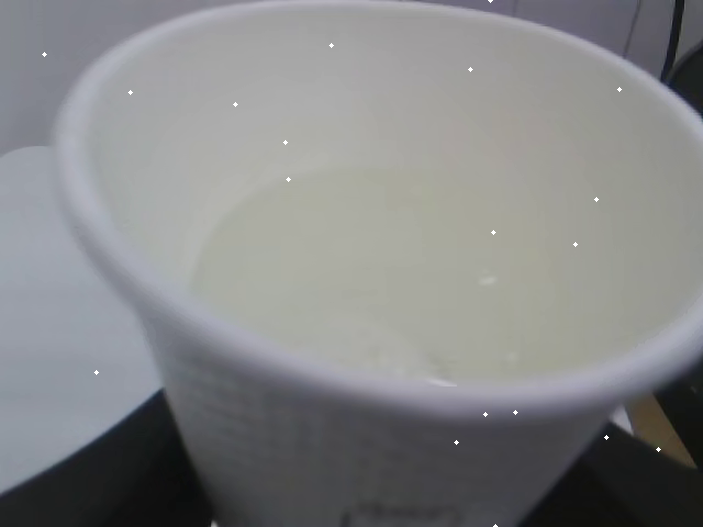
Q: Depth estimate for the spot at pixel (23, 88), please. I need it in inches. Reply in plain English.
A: Measured from the camera, the spot at pixel (23, 88) is 20.6 inches away.
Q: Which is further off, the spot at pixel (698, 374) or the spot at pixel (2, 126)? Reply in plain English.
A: For the spot at pixel (698, 374) versus the spot at pixel (2, 126), the deeper object is the spot at pixel (2, 126).
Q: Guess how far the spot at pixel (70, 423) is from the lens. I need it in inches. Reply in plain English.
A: The spot at pixel (70, 423) has a depth from the camera of 12.8 inches.
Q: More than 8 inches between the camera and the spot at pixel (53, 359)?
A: yes
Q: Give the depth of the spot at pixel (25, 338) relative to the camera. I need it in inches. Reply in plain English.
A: The spot at pixel (25, 338) lies at roughly 14.7 inches from the camera.
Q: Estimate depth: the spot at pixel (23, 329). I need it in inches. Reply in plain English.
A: The spot at pixel (23, 329) has a depth from the camera of 15.0 inches.
